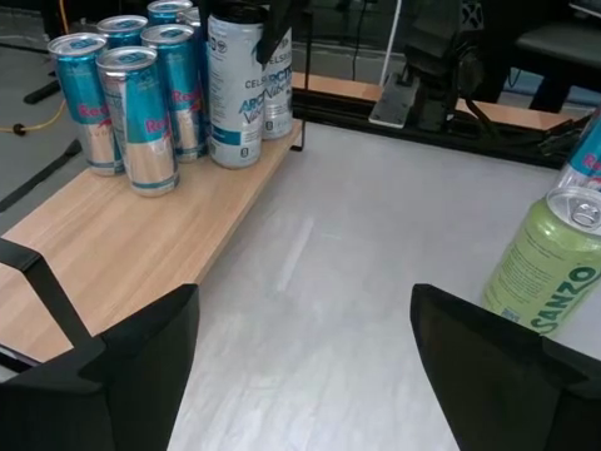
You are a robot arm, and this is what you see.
(1) Depth estimate for the spot at column 466, row 352, please. In centimeters, please.
Solution: About 8.3 cm.
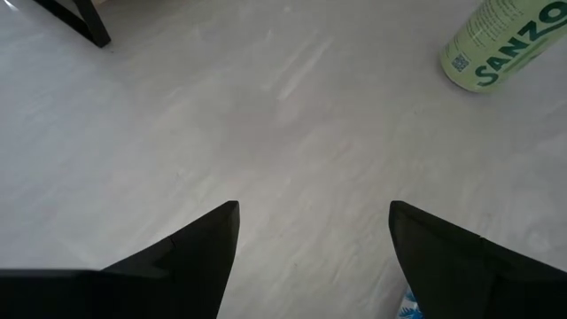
(2) Depth estimate for the spot at column 242, row 164, please. In centimeters, please.
Solution: About 21.1 cm.
